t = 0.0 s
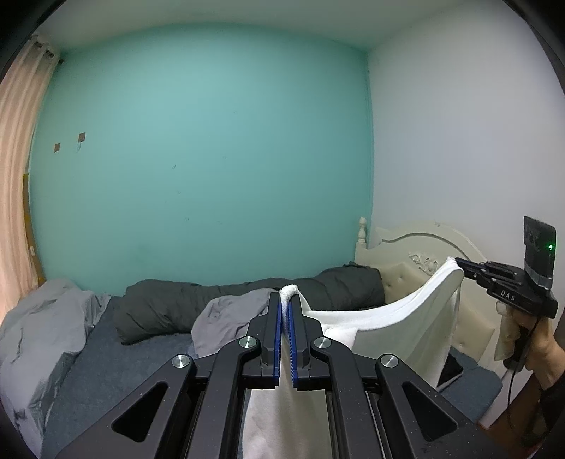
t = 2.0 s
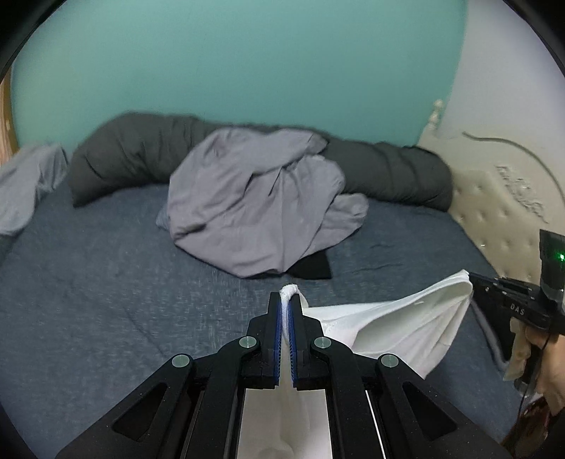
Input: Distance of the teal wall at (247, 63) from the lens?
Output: It's about 58.0 centimeters away.
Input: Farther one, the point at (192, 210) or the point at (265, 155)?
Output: The point at (265, 155), by depth.
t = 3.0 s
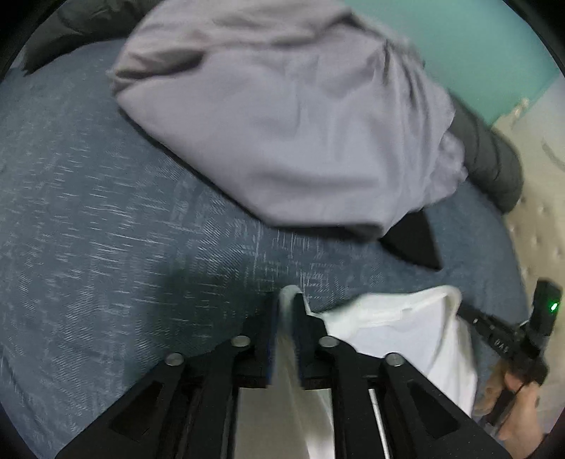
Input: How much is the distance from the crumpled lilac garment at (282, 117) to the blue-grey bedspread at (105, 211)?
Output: Approximately 15.9 centimeters.
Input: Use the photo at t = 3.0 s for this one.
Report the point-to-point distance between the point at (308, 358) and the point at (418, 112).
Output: Approximately 33.9 centimeters.
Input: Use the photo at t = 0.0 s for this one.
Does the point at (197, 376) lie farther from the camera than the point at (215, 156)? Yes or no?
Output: no
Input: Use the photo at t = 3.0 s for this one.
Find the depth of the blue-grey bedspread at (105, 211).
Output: It's about 13.0 centimeters away.
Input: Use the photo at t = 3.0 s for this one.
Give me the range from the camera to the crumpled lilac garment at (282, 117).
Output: I'd say 14.8 centimeters.
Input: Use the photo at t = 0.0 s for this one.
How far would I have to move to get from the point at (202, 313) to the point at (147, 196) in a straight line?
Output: Somewhere around 68.7 centimeters.
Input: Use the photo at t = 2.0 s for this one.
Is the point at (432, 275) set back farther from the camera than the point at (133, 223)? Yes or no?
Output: yes
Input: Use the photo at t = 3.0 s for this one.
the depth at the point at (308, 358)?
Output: 7.8 centimeters or so.
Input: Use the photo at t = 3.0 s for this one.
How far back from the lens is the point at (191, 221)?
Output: Around 16.0 centimeters.
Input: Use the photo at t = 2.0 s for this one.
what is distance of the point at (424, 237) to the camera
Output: Depth: 79.2 centimeters.
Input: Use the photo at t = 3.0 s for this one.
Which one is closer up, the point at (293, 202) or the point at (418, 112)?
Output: It's the point at (293, 202).
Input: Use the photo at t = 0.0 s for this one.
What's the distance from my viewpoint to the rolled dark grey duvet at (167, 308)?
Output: Depth: 101.1 centimeters.
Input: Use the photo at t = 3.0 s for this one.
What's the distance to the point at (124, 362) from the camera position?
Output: 9.9 centimeters, roughly.
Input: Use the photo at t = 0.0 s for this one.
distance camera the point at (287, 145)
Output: Maybe 121.0 centimeters.
